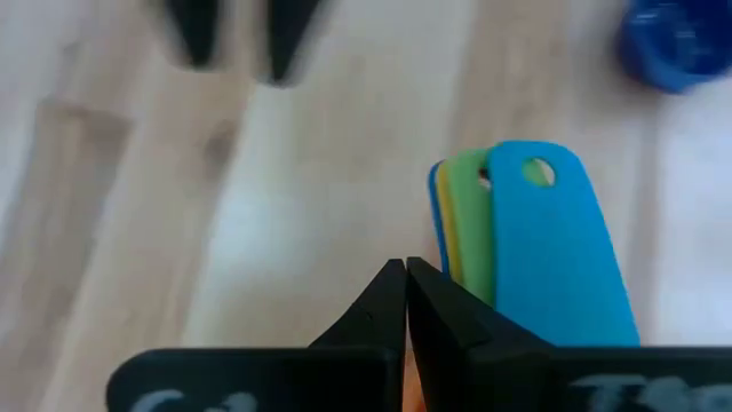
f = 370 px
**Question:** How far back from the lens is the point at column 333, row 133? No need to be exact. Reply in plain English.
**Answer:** Its depth is about 163mm.

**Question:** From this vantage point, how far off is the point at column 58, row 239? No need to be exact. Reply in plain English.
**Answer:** Maybe 146mm.

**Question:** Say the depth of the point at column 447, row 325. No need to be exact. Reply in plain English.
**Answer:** Maybe 66mm.

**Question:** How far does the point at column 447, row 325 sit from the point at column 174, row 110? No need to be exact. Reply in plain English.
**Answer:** I'd say 148mm.

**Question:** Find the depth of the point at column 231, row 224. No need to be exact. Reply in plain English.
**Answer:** Its depth is about 154mm.

